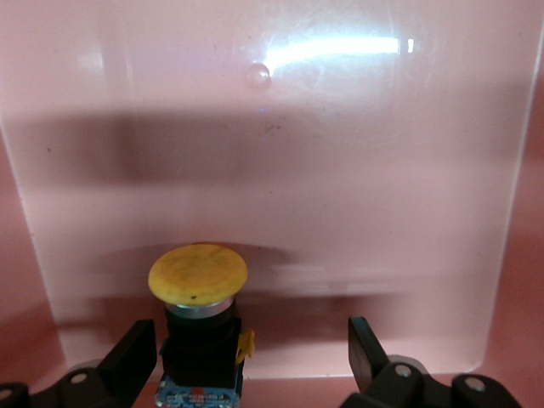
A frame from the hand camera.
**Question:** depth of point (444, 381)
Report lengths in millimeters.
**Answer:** 169 mm

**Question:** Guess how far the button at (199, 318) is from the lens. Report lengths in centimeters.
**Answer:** 13.2 cm

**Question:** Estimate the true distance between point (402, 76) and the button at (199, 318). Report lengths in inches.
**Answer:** 4.9 in

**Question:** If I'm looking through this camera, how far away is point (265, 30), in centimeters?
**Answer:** 12.3 cm

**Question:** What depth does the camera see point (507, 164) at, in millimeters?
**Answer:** 135 mm

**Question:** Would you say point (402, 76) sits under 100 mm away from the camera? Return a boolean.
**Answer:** False

